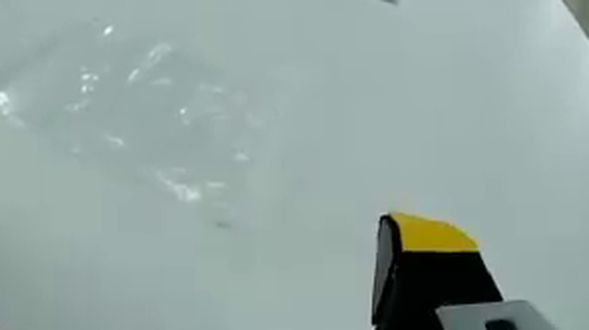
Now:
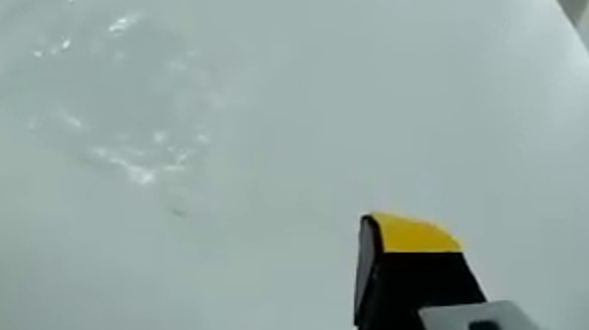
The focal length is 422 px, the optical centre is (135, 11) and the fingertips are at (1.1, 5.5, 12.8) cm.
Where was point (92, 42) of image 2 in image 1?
[128, 69]
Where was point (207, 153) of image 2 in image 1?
[243, 170]
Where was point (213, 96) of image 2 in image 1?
[246, 117]
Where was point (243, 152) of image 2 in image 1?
[275, 168]
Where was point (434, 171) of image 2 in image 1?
[453, 180]
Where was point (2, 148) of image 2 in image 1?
[43, 169]
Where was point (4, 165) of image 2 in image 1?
[45, 185]
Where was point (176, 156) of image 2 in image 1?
[210, 173]
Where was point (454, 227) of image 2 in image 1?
[471, 228]
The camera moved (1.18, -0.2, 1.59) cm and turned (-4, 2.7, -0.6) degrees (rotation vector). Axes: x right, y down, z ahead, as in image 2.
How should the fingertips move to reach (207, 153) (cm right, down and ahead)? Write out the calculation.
In image 1: (243, 170)
Lens distortion: too large to triangulate
Estimated depth ≈ 28.0 cm
Right of the camera ≈ 5.0 cm
Down from the camera ≈ 9.9 cm
Offset = (right, down, depth) - fingertips = (5.0, 9.9, 28.0) - (1.1, 5.5, 12.8) = (3.9, 4.4, 15.2) cm
Between the fingers? no
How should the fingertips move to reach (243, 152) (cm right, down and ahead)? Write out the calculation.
In image 1: (275, 168)
Lens distortion: too large to triangulate
Estimated depth ≈ 28.1 cm
Right of the camera ≈ 7.7 cm
Down from the camera ≈ 10.0 cm
Offset = (right, down, depth) - fingertips = (7.7, 10.0, 28.1) - (1.1, 5.5, 12.8) = (6.6, 4.5, 15.3) cm
Between the fingers? no
